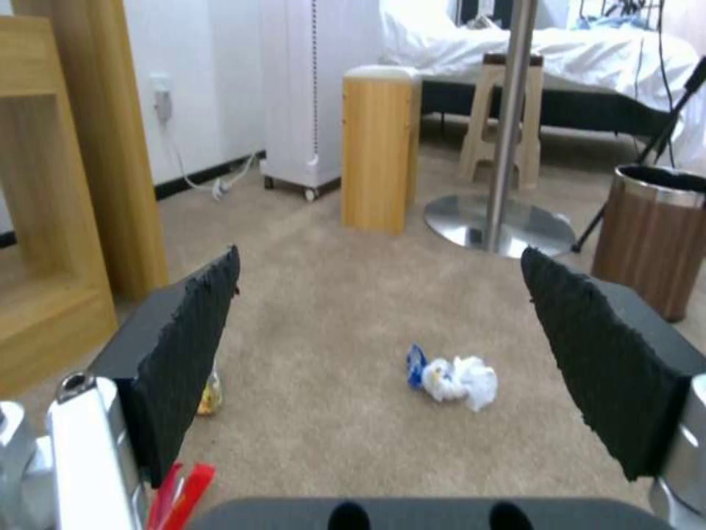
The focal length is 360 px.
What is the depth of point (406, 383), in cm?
74.9
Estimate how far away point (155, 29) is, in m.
1.48
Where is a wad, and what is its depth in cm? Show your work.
Pixel: (456, 376)
Edges: (408, 365), (497, 390)
Span in pixels = sqrt((497 - 408)^2 + (390 - 365)^2) = 92 px
Physical span: about 17.7 cm
Depth = focal length * physical span / span in pixels = 360 * 17.7 / 92 = 69.3 cm
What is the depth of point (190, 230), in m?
1.34
